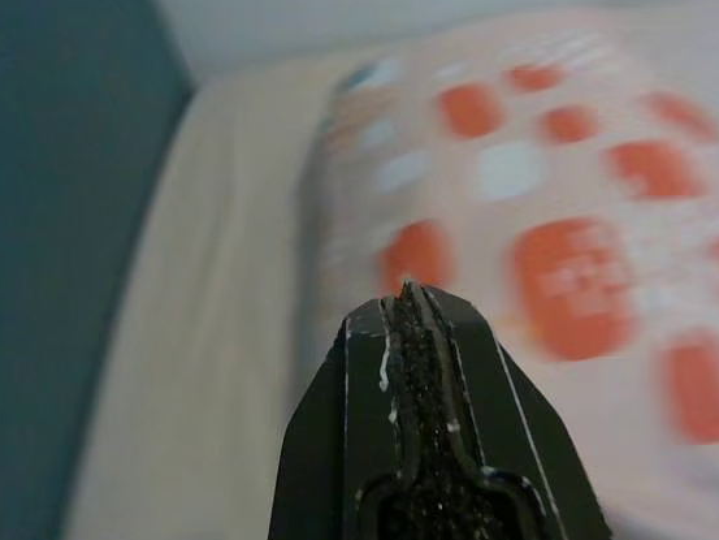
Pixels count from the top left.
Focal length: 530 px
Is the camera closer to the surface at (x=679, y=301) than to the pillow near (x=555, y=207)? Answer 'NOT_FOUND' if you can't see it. yes
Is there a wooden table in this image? no
